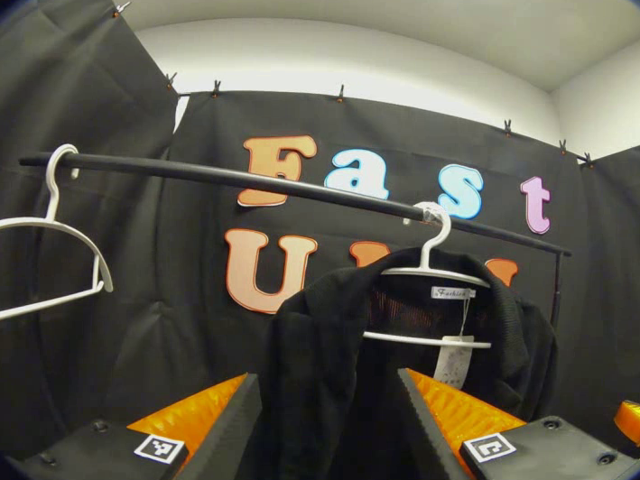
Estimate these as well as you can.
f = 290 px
Tell me the distance from the viewpoint to the black jacket at pixel (329,403).
Answer:
approx. 309 mm
Give me the depth of the dark rail at pixel (256,180).
Answer:
approx. 277 mm
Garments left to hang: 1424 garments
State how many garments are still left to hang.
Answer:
There are 1424 garments left to hang.
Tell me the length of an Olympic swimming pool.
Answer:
50 metres
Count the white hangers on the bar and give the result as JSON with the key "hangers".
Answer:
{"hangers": 2}
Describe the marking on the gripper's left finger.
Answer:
It has a square black-and-white marker, like a printed code.
From where the camera stands, is the paper tag at pixel (453,360) or the surface at (283,283) closer?
Answer:
the paper tag at pixel (453,360)
How far into the scene is the surface at (324,184), counting from the camera?
Answer:
approx. 1009 mm
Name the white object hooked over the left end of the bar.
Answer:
It is a white clothes hanger.
